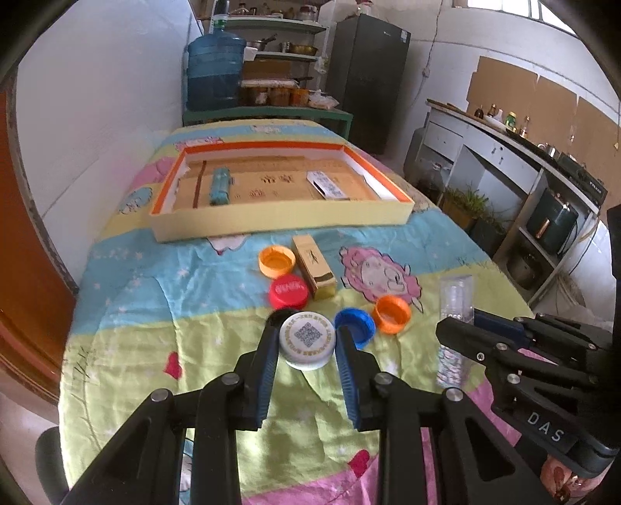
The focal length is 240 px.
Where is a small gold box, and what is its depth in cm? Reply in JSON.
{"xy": [314, 267], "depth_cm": 19.0}
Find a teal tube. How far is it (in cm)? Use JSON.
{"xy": [219, 190], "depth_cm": 25.7}
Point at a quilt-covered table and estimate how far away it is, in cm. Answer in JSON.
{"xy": [148, 311], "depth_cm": 15.3}
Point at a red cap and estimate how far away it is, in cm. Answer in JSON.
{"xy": [289, 290], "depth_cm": 17.6}
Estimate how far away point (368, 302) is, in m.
0.192
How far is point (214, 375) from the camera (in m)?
0.132
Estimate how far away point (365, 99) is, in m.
1.691
